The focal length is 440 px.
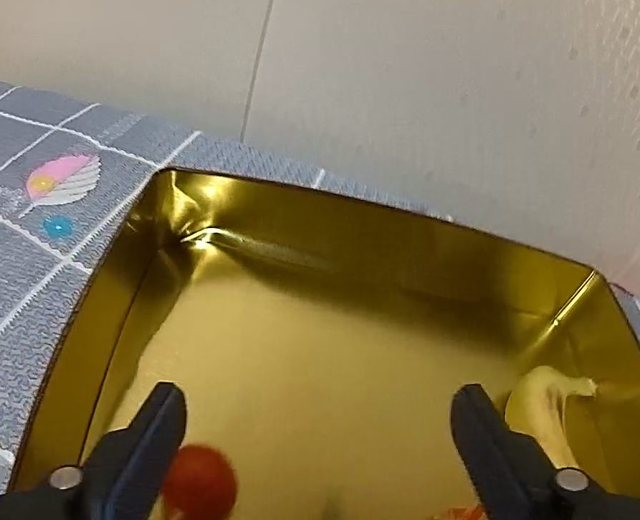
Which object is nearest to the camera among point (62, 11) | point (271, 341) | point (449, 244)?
point (271, 341)

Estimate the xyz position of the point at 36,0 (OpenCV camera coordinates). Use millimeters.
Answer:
(-288, -266, 321)

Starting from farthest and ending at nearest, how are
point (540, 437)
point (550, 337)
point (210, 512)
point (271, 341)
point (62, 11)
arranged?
point (62, 11) > point (550, 337) > point (271, 341) > point (540, 437) > point (210, 512)

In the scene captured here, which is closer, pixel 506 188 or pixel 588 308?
pixel 588 308

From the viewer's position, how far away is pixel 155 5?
31.6cm

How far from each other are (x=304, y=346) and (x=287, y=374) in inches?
0.72

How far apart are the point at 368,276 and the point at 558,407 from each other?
0.424ft

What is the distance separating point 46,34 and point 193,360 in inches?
15.33

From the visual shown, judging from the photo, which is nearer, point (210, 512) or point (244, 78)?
point (210, 512)

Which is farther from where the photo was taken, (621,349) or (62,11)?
(62,11)

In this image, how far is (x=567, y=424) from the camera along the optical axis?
21.4cm

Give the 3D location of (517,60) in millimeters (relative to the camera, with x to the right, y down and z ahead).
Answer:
(150, -152, 286)

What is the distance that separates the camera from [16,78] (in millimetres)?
381

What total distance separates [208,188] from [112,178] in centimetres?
9.7

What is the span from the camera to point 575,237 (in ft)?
1.192

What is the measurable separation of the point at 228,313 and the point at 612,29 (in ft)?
1.102

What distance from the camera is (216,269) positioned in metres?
0.231

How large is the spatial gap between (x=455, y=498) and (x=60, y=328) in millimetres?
200

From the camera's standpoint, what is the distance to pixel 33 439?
0.101m

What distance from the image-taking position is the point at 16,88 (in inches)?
12.93

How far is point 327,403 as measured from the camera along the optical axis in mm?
193

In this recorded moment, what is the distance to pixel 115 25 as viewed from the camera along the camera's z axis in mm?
332

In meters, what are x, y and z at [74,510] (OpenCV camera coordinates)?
(-0.045, 0.046, 0.062)
